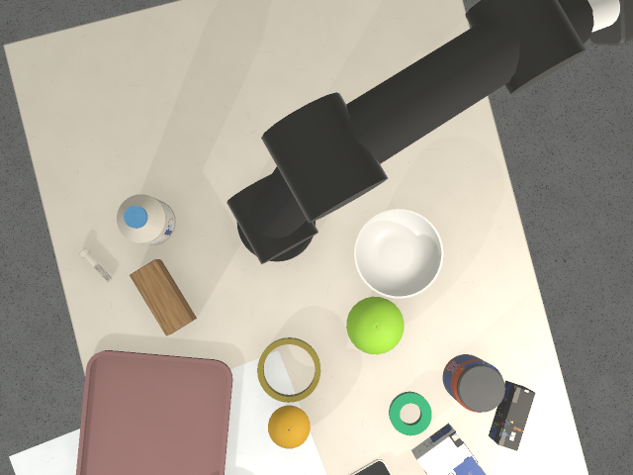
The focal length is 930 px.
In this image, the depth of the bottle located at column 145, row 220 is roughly 1.25 meters.
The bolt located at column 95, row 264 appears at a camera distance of 1.38 meters.
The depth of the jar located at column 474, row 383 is 1.25 meters.
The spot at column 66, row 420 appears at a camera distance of 2.08 meters.
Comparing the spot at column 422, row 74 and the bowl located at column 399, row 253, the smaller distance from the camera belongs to the spot at column 422, row 74.
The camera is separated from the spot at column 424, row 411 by 1.36 meters.
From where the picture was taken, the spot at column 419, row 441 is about 1.38 meters away.
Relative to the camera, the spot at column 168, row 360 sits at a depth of 1.38 meters.
